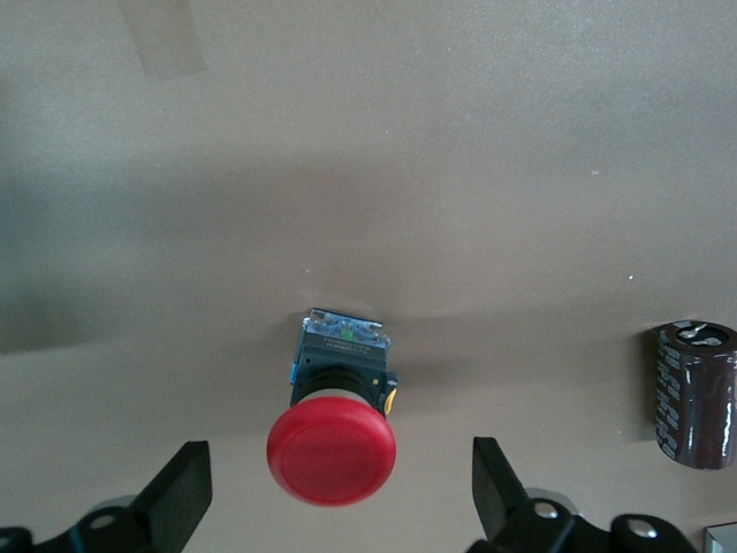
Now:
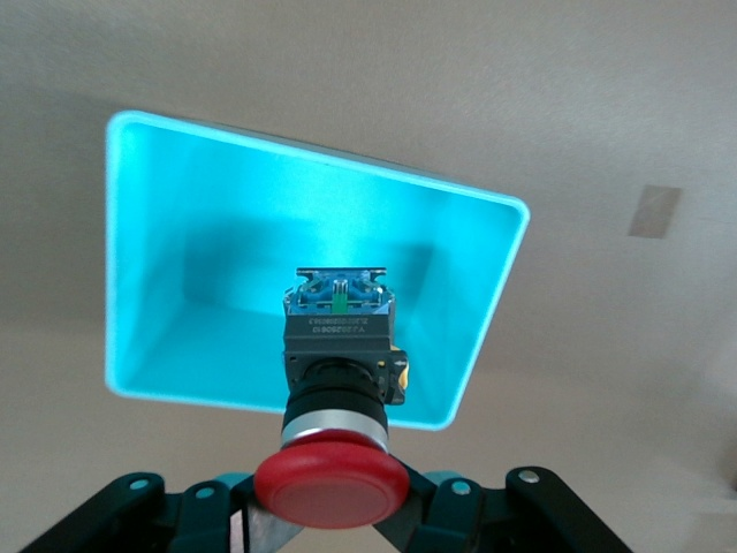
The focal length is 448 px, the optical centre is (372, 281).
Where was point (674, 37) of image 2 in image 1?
out of view
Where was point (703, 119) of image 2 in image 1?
out of view
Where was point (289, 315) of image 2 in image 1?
moved
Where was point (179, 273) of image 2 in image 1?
out of view
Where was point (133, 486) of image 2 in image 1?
on the gripper
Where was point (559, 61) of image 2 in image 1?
out of view
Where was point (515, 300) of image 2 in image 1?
[59, 235]
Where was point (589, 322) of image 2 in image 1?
[189, 232]
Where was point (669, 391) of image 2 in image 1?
[402, 299]
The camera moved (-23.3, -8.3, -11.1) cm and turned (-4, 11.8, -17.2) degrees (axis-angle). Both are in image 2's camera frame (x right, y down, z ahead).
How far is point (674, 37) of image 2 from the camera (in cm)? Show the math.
Match in image 1: out of view, so can't triangulate
Depth by eye ≈ 21.1 cm
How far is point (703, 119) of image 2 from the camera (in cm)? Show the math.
Match in image 1: out of view, so can't triangulate
Depth by eye ≈ 22.9 cm
